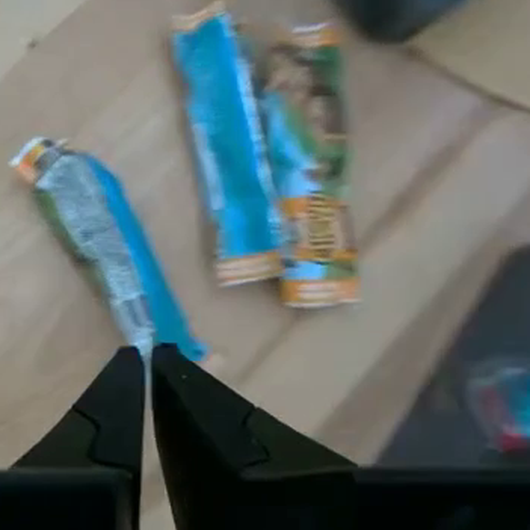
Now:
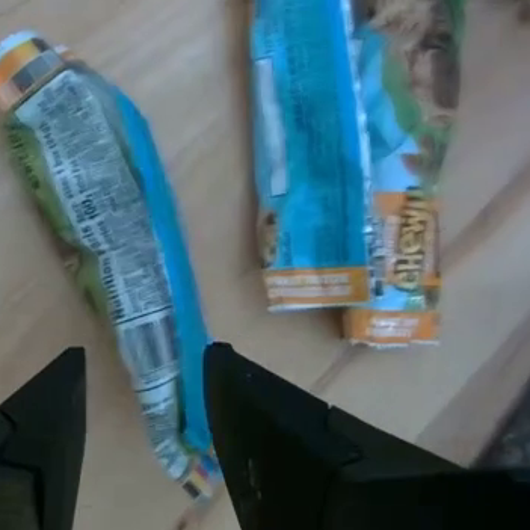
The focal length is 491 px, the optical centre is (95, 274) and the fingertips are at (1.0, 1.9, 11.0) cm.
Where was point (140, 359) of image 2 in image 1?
[128, 322]
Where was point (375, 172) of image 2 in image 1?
[283, 185]
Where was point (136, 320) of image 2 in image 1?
[122, 298]
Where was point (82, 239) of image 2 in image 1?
[85, 253]
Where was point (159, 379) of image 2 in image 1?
[141, 334]
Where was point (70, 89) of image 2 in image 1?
[66, 166]
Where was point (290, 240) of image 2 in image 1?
[229, 238]
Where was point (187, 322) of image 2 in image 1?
[156, 294]
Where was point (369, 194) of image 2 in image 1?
[272, 202]
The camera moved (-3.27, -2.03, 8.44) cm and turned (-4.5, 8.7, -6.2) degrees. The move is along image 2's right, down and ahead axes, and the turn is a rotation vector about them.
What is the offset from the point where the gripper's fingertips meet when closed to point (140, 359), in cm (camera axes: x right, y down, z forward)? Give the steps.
Match in image 1: (128, 322)
Lens distortion: small
Corrected for the turn = (128, 322) rotated by (4.5, -8.7, 6.2) degrees = (50, 283)
Parallax in x = 50 - 140 = -90 px
Pixels from centre = 50 - 95 = -45 px
Depth = (focal length * move right - pixels from centre * move ahead) / parallax = (491 * (-3.27) - (-45) * 8.44) / (-90) = (-1605.57 - (-379.8)) / (-90) = -1225.77 / (-90) = 13.6 cm
Right of the camera = (x - centre x) * depth / focal length = (140 - 95) * 13.6 / 491 = 1.2 cm
Down from the camera = (y - centre y) * depth / focal length = (359 - 274) * 13.6 / 491 = 2.4 cm
Offset = (right, down, depth) - fingertips = (1.2, 2.4, 13.6) - (1.0, 1.9, 11.0) = (0.2, 0.5, 2.6) cm
Is that point where the fingertips would close? no
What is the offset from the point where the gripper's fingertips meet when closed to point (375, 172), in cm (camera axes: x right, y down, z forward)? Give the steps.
Match in image 1: (283, 185)
Lens distortion: small
Corrected for the turn = (283, 185) rotated by (4.5, -8.7, 6.2) degrees = (214, 166)
Parallax in x = 214 - 375 = -161 px
Pixels from centre = 214 - 95 = 119 px
Depth = (focal length * move right - pixels from centre * move ahead) / parallax = (491 * (-3.27) - 119 * 8.44) / (-161) = (-1605.57 - 1004.36) / (-161) = -2609.93 / (-161) = 16.2 cm
Right of the camera = (x - centre x) * depth / focal length = (375 - 95) * 16.2 / 491 = 9.2 cm
Down from the camera = (y - centre y) * depth / focal length = (172 - 274) * 16.2 / 491 = -3.4 cm
Offset = (right, down, depth) - fingertips = (9.2, -3.4, 16.2) - (1.0, 1.9, 11.0) = (8.2, -5.3, 5.2) cm
Is that point where the fingertips would close? no
